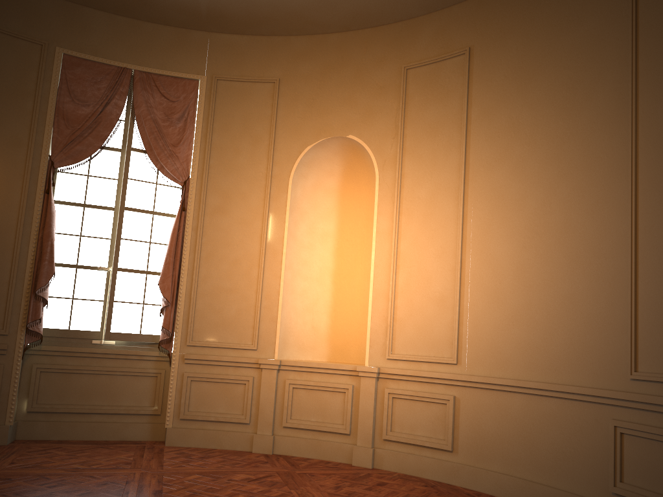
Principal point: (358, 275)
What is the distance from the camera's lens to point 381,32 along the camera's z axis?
574 centimetres

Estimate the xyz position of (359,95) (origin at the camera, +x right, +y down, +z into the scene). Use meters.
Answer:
(0.02, -1.80, 5.74)

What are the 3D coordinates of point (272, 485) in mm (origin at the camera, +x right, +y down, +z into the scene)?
(-637, 1565, 4263)

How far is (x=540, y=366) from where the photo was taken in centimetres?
422

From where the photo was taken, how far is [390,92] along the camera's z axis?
560 centimetres

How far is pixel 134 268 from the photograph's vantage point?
5.79 m

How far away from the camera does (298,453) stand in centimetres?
540

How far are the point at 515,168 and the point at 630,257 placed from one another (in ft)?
4.38

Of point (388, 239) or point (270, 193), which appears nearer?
point (388, 239)

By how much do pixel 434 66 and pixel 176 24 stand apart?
2.74 m

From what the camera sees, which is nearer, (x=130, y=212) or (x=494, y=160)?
(x=494, y=160)

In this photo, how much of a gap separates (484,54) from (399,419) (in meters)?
3.30

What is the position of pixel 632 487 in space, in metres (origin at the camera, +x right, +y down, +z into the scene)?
(1.65, 1.28, 3.45)

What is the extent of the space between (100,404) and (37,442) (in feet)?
2.00

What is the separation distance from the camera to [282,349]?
18.7 feet

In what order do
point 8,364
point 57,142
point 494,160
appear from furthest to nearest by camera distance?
1. point 57,142
2. point 8,364
3. point 494,160

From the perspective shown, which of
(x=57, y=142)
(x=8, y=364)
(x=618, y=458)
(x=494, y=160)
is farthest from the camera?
(x=57, y=142)

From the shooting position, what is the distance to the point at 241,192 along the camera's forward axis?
5.87 metres

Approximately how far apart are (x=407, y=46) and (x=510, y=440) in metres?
3.74

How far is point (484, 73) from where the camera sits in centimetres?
501

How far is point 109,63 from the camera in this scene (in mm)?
5776

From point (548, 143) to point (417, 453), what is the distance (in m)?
2.77
